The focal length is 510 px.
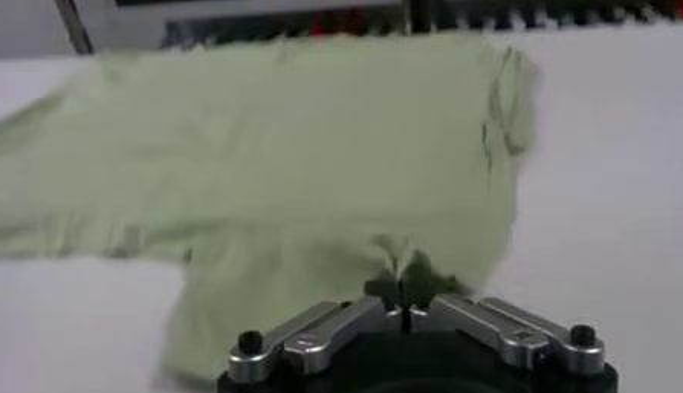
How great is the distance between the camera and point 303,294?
30.5 cm

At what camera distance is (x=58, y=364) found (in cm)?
30.6

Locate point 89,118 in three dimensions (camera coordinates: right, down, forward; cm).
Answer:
(-27.8, -8.7, 58.3)

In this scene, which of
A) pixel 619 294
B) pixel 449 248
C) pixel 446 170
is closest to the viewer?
pixel 619 294

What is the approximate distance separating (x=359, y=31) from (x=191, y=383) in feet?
4.506

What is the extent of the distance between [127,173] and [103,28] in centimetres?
134.3

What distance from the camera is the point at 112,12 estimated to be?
155.1 cm

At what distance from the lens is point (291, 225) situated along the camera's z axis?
0.361 metres

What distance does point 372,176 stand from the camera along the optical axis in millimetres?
404

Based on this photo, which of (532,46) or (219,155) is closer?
(219,155)

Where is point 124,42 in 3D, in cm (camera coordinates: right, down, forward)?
(-70.8, -50.7, 170.6)

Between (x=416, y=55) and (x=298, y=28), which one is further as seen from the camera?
(x=298, y=28)

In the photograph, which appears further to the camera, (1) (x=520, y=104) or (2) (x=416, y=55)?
(2) (x=416, y=55)

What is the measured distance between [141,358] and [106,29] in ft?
5.121

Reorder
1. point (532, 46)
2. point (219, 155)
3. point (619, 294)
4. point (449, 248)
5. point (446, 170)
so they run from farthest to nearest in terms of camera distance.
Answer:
point (532, 46) → point (219, 155) → point (446, 170) → point (449, 248) → point (619, 294)

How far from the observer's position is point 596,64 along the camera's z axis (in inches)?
19.91

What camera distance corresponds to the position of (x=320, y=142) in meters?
0.458

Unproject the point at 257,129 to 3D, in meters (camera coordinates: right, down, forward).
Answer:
(-0.080, -0.065, 0.494)

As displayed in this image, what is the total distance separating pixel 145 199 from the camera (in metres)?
0.427

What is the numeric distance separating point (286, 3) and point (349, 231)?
1.231 m

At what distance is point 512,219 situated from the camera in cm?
34.0

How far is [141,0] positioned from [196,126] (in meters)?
1.219

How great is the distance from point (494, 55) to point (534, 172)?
0.226 meters
